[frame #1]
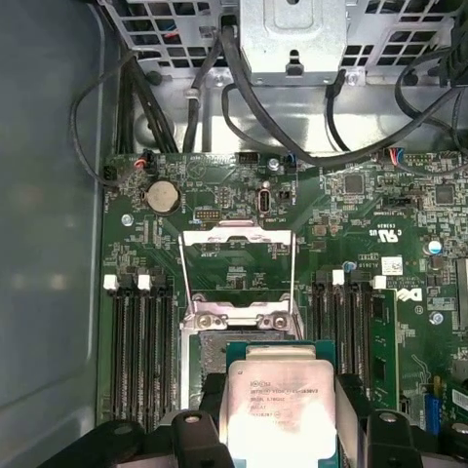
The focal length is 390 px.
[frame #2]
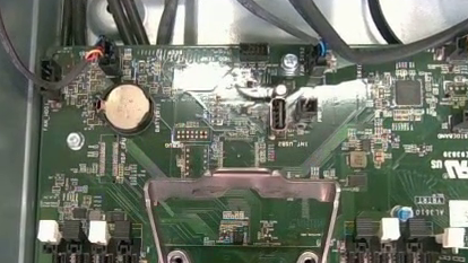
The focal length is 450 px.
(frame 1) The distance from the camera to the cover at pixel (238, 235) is 9.7 inches.
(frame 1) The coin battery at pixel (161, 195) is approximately 0.9 inches in width.
